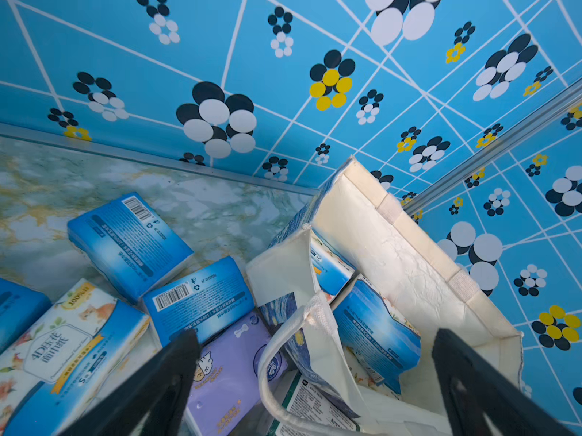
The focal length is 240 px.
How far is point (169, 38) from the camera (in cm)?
36.9
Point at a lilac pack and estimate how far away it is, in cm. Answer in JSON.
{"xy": [223, 397], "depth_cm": 32.4}
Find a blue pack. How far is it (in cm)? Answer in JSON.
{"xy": [127, 242], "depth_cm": 34.3}
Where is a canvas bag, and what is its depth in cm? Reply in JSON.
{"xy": [354, 213], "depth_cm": 39.3}
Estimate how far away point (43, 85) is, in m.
0.383
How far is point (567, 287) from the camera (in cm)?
58.8
